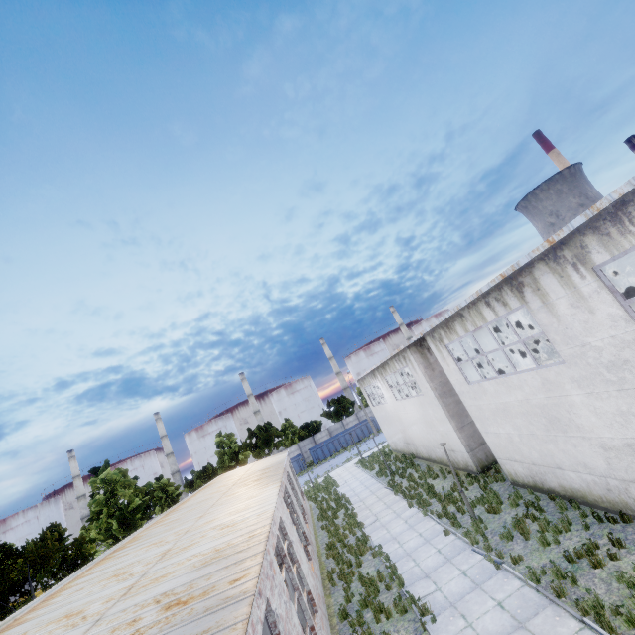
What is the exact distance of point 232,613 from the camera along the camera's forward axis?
13.9 feet

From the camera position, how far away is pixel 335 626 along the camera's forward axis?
1133 centimetres

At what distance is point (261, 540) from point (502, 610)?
7.31 meters

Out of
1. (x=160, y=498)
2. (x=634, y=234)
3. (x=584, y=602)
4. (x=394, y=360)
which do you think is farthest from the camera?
(x=160, y=498)

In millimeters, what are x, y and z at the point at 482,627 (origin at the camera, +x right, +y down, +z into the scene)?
(4410, 8278, 8477)

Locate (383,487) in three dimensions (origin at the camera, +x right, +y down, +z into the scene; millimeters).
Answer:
(4851, 12511, 23344)

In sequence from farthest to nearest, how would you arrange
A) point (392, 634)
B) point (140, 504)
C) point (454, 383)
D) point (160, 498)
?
point (160, 498), point (140, 504), point (454, 383), point (392, 634)

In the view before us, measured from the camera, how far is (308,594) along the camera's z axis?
10711 mm

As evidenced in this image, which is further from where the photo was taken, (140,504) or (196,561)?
(140,504)

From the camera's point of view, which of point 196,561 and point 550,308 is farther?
point 550,308

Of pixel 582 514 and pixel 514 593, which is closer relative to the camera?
pixel 514 593

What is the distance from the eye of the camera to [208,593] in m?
5.09

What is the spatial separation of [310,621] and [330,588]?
594 centimetres

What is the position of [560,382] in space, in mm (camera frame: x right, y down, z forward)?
(7593, 2034, 9938)

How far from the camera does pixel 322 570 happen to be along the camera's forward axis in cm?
1579

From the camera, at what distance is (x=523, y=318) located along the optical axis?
17344 millimetres

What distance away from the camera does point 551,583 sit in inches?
326

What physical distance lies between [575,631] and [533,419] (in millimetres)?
5983

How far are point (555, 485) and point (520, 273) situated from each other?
28.2 ft

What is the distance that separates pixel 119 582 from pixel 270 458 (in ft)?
67.5

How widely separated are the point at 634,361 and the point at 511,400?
5209 millimetres

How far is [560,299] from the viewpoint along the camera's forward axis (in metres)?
8.80

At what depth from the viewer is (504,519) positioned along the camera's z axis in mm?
12578
